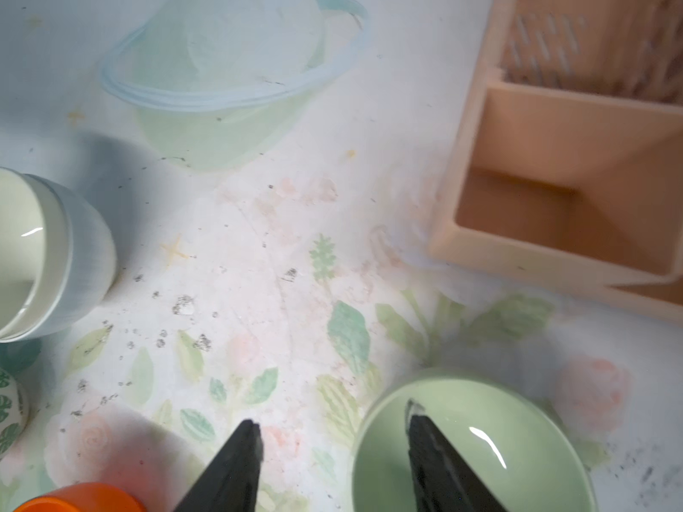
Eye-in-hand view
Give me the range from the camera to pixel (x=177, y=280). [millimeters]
roughly 252 mm
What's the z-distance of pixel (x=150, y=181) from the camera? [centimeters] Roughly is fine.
roughly 27 cm
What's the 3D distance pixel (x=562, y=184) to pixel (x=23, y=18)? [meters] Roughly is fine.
roughly 0.57 m
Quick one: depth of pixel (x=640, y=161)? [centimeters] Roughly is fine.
roughly 15 cm
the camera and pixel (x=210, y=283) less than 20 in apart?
yes
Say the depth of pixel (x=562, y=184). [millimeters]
roughly 203 mm
